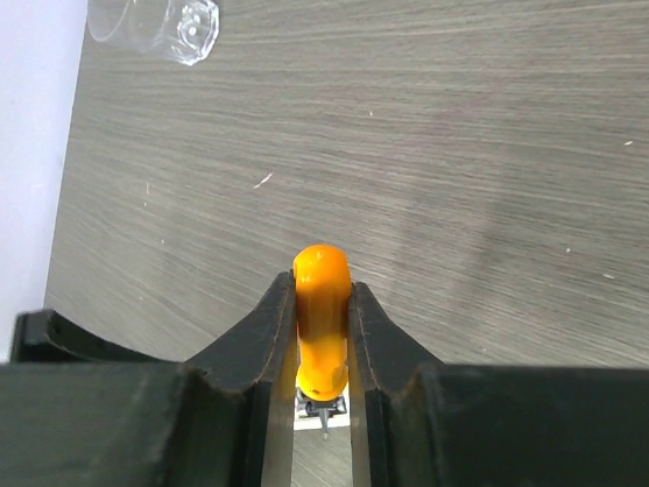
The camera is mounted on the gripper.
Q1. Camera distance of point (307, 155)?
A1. 34.5 centimetres

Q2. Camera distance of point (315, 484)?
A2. 33.2 centimetres

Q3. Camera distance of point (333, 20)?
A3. 33.1 centimetres

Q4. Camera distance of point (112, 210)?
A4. 54.5 centimetres

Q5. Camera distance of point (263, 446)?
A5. 6.2 centimetres

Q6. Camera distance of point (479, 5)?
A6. 26.0 centimetres

